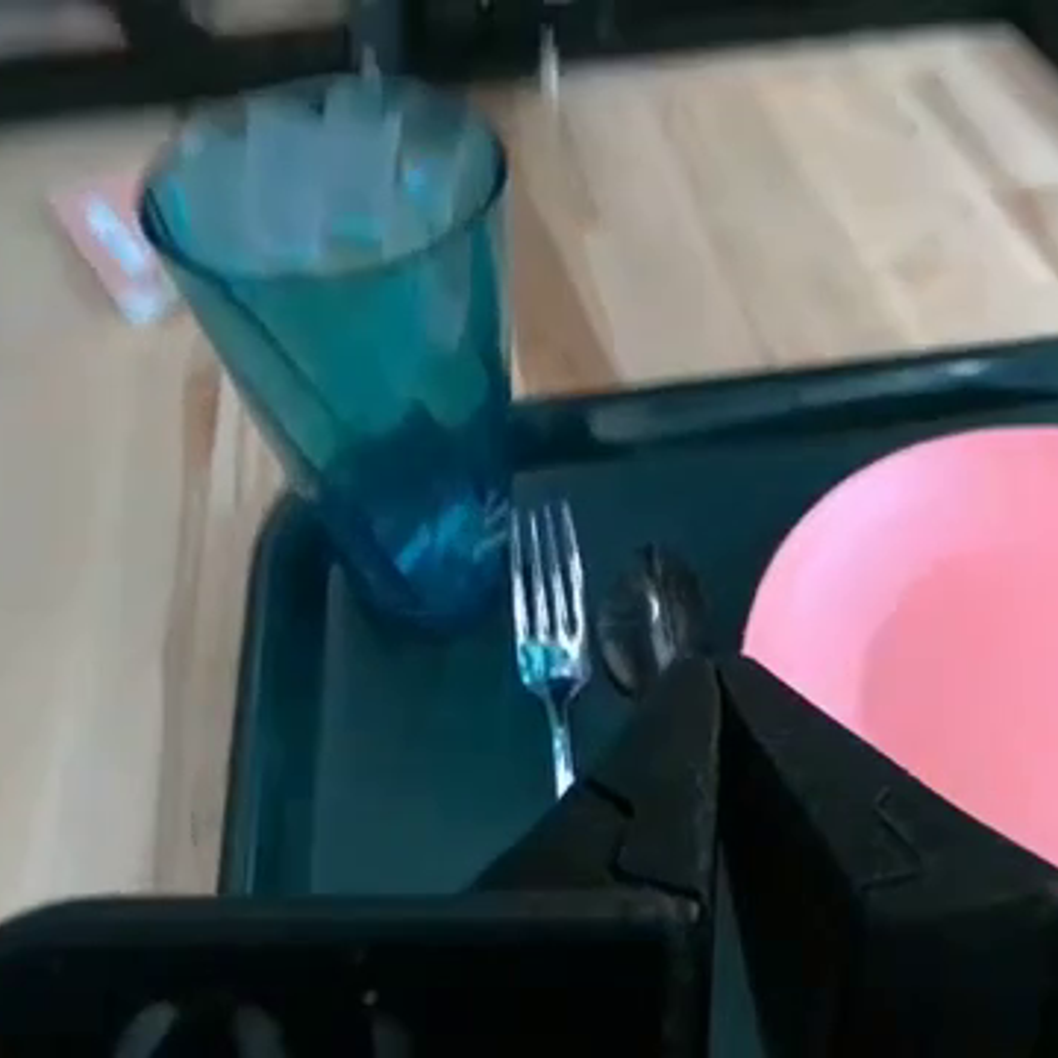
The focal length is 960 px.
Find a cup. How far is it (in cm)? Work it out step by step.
Position in the image: (324, 186)
Opposite edges: (265, 91), (507, 501)
Apparent size = sqrt((507 - 265)^2 + (501 - 91)^2) = 476 px
Real size ≈ 13.8 cm
Distance from the camera = focal length * real size / apparent size = 960 * 13.8 / 476 = 27.8 cm
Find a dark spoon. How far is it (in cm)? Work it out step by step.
Position in the image: (650, 618)
Opposite edges: (598, 651), (696, 584)
Apparent size = sqrt((696 - 598)^2 + (651 - 584)^2) = 119 px
Real size ≈ 4.3 cm
Distance from the camera = focal length * real size / apparent size = 960 * 4.3 / 119 = 34.7 cm
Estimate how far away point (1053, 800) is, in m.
0.29
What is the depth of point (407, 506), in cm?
29.0
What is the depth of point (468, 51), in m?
0.60
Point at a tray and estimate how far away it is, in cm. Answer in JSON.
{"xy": [389, 768], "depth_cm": 30.7}
